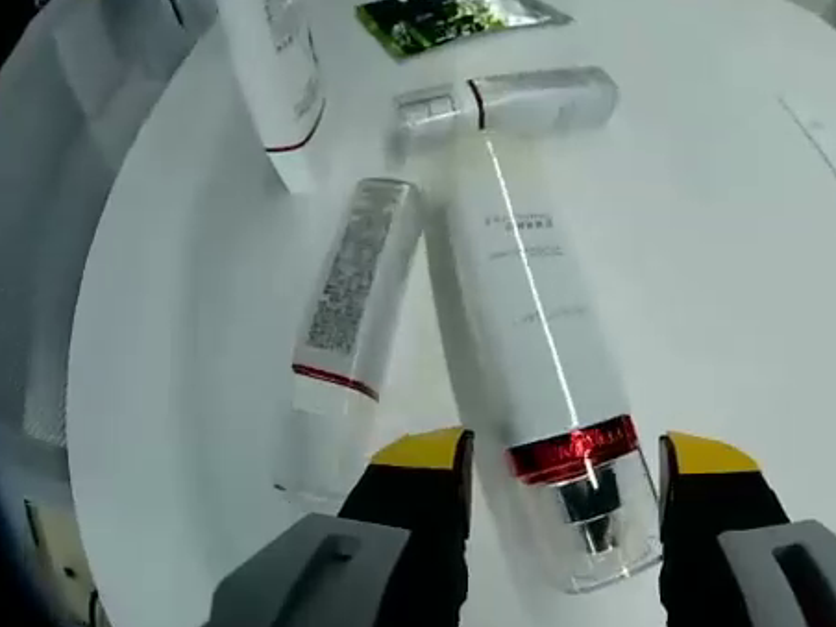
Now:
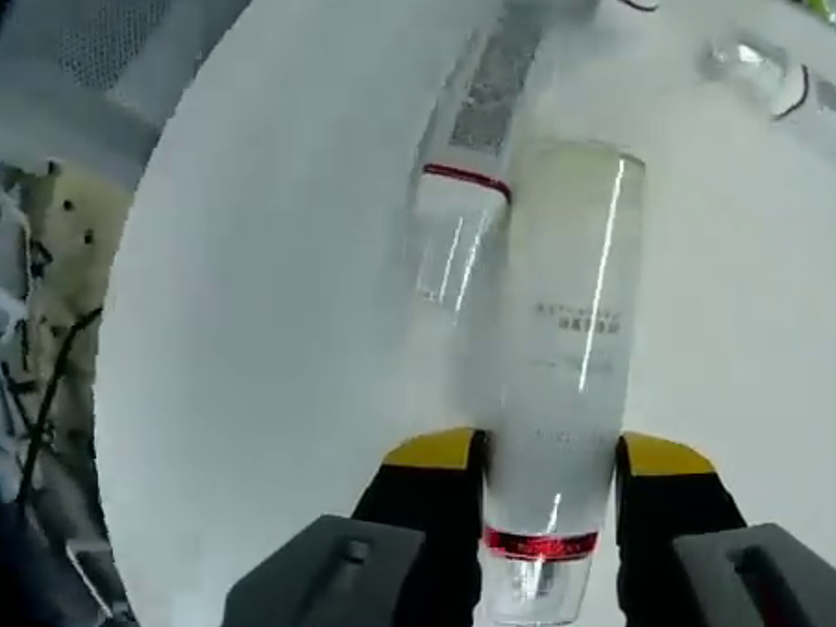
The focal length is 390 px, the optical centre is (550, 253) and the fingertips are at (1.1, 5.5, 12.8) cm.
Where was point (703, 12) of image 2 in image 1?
[369, 106]
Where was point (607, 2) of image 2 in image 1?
[277, 161]
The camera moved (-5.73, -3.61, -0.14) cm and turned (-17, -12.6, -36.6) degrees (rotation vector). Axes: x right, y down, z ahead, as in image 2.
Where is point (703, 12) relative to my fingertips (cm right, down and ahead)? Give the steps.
Match in image 1: (369, 106)
Lens distortion: too large to triangulate
Depth ≈ 17.3 cm
Right of the camera ≈ 8.4 cm
Down from the camera ≈ -13.3 cm
Offset = (right, down, depth) - fingertips = (8.4, -13.3, 17.3) - (1.1, 5.5, 12.8) = (7.3, -18.8, 4.5) cm
Between the fingers? no
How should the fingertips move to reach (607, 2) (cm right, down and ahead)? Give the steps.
Match in image 1: (277, 161)
Lens distortion: too large to triangulate
Depth ≈ 13.4 cm
Right of the camera ≈ 2.3 cm
Down from the camera ≈ -10.2 cm
Offset = (right, down, depth) - fingertips = (2.3, -10.2, 13.4) - (1.1, 5.5, 12.8) = (1.2, -15.7, 0.6) cm
Between the fingers? no
